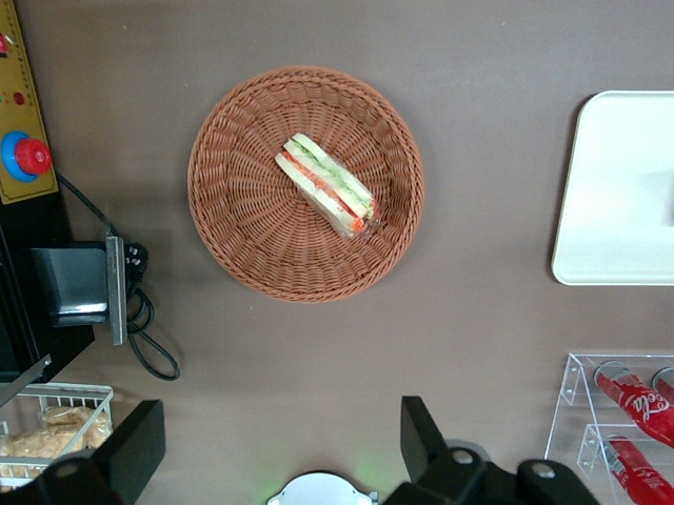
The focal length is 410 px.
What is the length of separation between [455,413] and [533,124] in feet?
1.51

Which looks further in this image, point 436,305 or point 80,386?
point 80,386

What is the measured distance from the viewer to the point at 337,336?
0.63 metres

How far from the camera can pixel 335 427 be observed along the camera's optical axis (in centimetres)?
68.4

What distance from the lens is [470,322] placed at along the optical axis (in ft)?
2.04

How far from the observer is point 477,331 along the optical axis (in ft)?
2.06

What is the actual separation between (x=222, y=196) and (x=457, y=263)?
34.2 centimetres

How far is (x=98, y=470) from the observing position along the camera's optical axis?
0.355ft

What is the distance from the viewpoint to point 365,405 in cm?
67.0

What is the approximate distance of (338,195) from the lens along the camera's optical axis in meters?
0.45

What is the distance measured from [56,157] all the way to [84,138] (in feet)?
0.16

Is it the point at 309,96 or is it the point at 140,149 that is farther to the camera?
the point at 140,149

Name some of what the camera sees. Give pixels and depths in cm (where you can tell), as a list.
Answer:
- round reddish-brown basket (243, 233): 56.1 cm
- sandwich (328, 186): 45.6 cm
- cable (140, 329)
- cream tray (621, 210): 56.5 cm

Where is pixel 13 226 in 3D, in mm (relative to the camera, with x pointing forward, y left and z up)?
(466, 375, 36)

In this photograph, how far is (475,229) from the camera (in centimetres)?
57.7

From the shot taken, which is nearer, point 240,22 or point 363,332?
point 240,22

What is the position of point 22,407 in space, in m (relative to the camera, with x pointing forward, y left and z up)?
(0.673, 0.525, -0.248)

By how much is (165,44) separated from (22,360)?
0.42 metres
